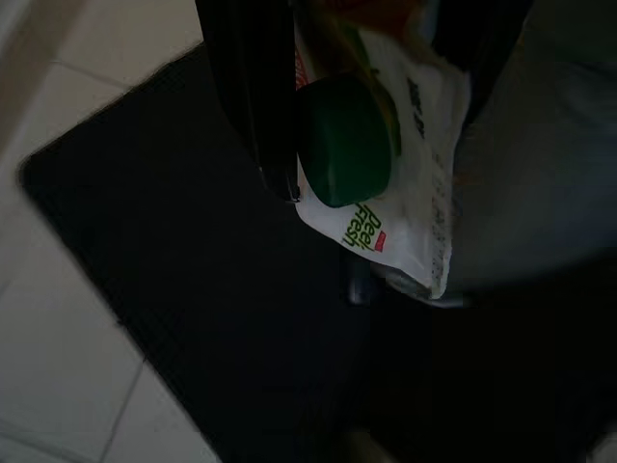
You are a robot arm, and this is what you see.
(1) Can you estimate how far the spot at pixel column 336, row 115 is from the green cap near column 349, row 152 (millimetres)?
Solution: 8
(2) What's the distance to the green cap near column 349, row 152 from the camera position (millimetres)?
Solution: 76
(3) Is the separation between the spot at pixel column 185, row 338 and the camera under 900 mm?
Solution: yep
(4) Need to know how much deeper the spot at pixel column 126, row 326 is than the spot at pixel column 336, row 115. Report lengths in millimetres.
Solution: 500
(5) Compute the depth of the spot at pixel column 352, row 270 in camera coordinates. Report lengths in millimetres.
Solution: 577
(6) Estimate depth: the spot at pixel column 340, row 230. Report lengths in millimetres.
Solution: 118
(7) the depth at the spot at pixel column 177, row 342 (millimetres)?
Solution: 568
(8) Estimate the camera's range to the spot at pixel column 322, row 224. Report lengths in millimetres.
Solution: 121
